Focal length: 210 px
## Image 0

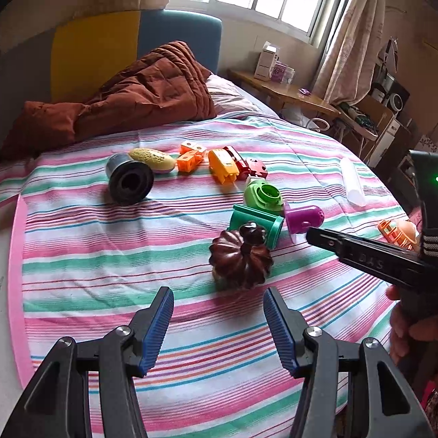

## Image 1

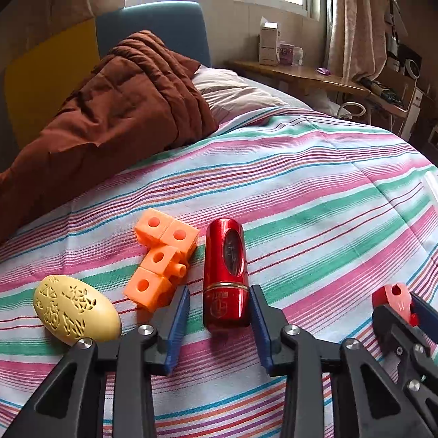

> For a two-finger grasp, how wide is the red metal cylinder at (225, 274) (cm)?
2.5 cm.
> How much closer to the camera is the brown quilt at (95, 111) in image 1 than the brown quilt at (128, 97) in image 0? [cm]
11.9 cm.
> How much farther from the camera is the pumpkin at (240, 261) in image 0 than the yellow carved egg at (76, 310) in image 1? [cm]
9.3 cm.
